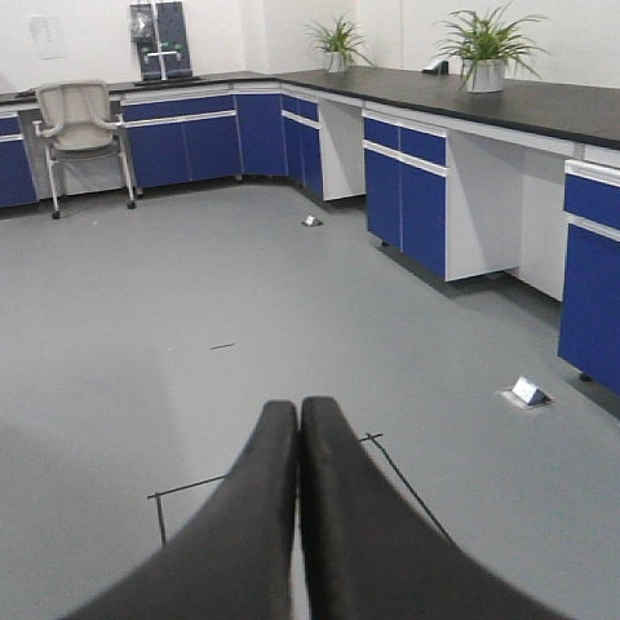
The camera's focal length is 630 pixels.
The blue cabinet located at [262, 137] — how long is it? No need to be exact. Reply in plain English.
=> 550 millimetres, roughly.
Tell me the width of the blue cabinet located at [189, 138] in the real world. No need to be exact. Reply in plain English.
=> My estimate is 745 millimetres.
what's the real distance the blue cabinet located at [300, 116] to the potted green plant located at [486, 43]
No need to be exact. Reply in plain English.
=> Straight line: 1587 millimetres.
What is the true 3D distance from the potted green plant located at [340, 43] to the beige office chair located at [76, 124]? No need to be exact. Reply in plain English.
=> Just about 1821 millimetres.
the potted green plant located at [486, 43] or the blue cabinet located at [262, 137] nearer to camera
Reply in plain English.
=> The potted green plant, it seems.
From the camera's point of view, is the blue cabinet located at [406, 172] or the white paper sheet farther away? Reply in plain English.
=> The white paper sheet is deeper.
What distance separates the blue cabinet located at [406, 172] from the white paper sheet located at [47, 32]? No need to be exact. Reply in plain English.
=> Just about 3246 millimetres.
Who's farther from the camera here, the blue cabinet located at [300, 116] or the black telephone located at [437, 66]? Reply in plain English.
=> I'd go with the blue cabinet.
